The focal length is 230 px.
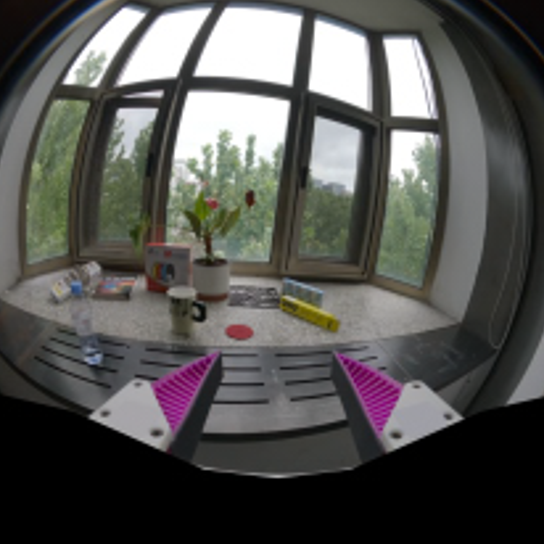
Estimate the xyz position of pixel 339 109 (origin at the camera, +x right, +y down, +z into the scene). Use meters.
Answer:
(0.393, -0.961, 1.072)

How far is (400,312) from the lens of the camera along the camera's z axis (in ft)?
3.333

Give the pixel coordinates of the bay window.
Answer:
[246, 133]

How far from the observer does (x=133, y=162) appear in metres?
1.028

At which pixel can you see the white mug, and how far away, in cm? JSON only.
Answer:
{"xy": [188, 307], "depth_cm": 64.2}

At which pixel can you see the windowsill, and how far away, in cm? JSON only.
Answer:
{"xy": [378, 318], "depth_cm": 93.5}

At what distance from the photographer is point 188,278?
0.962 m

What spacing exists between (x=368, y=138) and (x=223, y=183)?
38.19 inches

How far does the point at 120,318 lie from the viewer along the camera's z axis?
0.672m

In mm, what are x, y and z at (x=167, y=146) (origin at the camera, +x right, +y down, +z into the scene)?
(-572, -678, 1026)

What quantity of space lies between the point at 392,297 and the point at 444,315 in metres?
0.360

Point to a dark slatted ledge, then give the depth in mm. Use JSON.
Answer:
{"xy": [273, 373], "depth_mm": 554}

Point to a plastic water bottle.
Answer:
[83,302]

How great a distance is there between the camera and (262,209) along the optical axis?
1286 millimetres

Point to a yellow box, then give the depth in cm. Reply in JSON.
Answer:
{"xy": [310, 312], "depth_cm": 85.7}

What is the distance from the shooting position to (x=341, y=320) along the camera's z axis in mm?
893

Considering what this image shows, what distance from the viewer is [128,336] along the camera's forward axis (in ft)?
1.920

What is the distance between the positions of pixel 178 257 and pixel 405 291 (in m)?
1.314

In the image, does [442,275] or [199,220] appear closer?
[199,220]

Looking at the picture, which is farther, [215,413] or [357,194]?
[357,194]

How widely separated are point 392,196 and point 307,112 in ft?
2.509

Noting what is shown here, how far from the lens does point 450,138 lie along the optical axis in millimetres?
886
